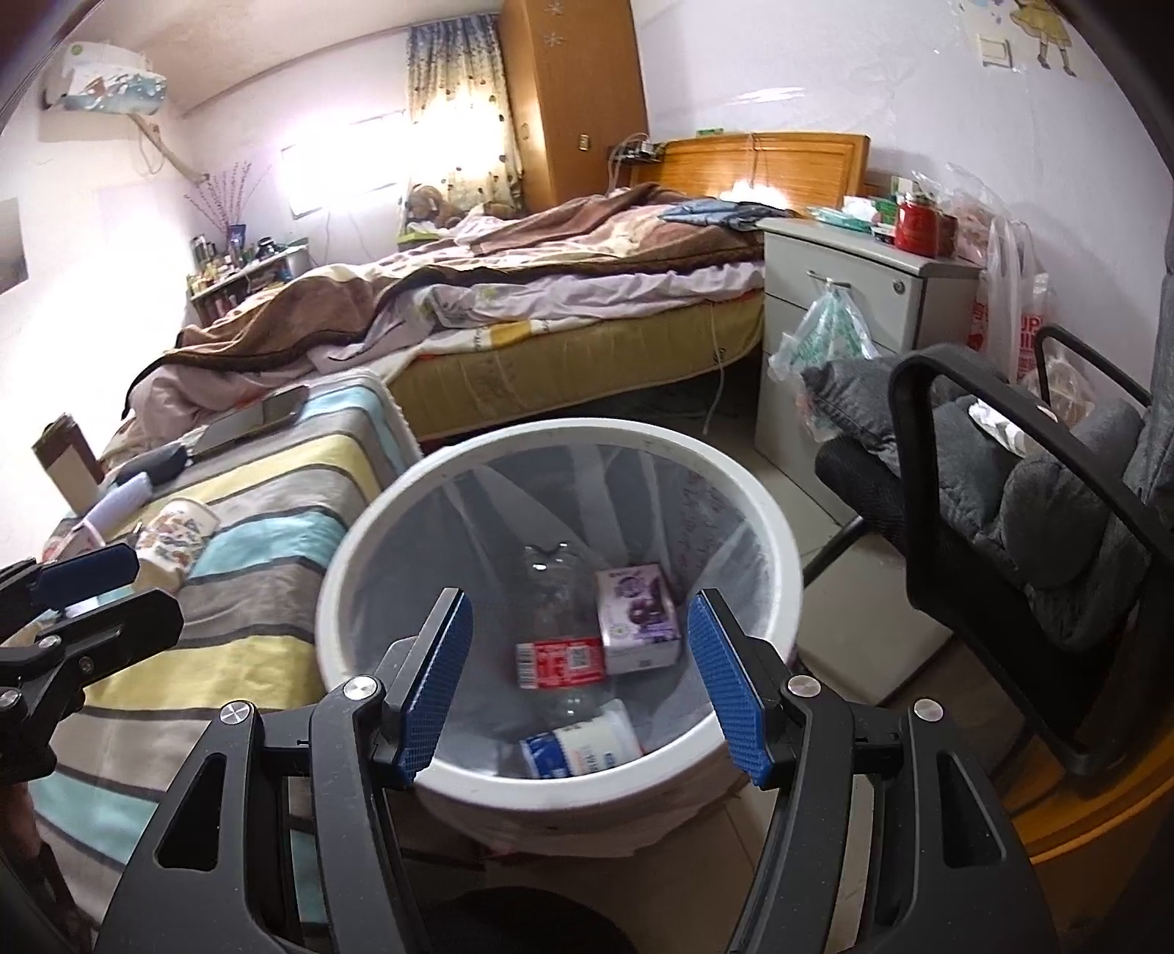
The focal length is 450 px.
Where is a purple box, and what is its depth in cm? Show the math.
Position in the image: (634, 621)
Edge pixels: (598, 624), (676, 613)
Size in the image = √((676 − 598)² + (624 − 613)²) = 79 px
Physical size ≈ 5.3 cm
Distance from the camera = focal length × physical size ÷ size in the image = 450 × 5.3 ÷ 79 = 30.2 cm
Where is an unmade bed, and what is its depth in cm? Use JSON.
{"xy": [513, 293], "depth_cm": 87.4}
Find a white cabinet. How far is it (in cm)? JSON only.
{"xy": [866, 293], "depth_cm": 57.4}
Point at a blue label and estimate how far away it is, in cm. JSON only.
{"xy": [579, 744], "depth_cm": 22.6}
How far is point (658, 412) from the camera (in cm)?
110.4
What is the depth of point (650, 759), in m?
0.129
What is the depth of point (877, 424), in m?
0.379
